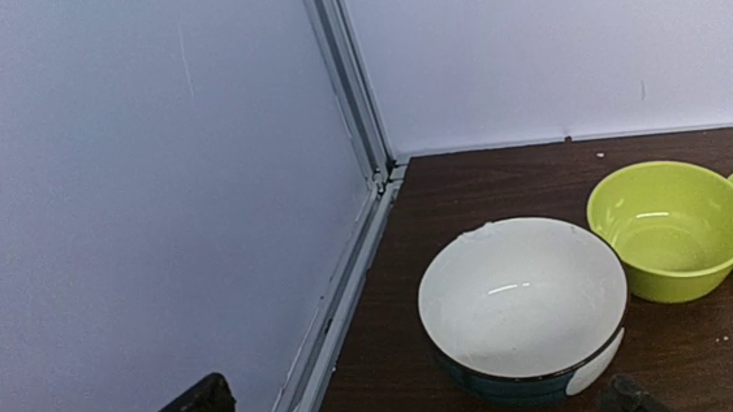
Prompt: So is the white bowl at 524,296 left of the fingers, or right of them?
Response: Confirmed: right.

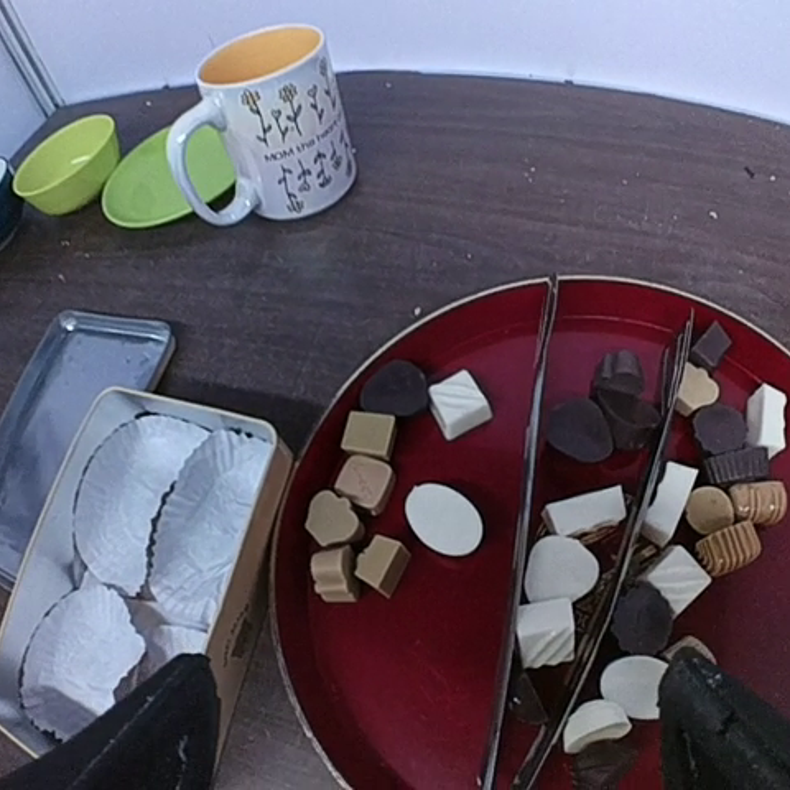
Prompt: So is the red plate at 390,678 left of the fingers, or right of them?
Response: Confirmed: left.

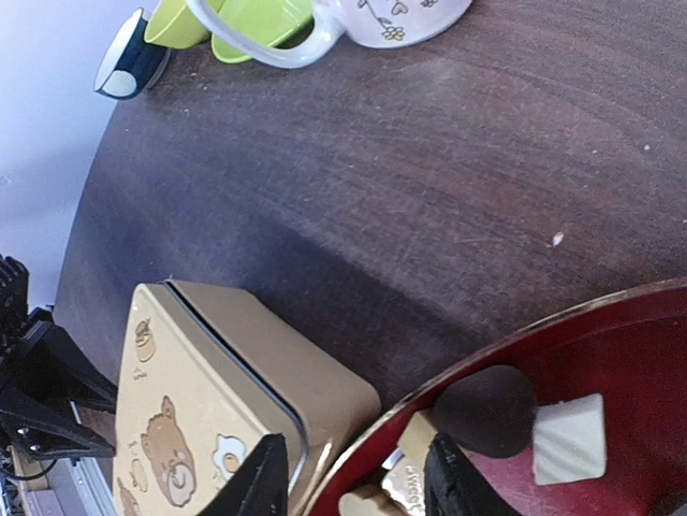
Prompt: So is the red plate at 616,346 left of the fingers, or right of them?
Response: Confirmed: right.

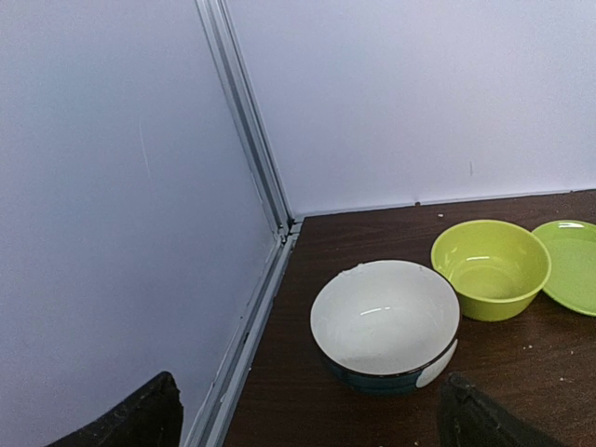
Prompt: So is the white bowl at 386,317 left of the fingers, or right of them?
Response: Confirmed: right.

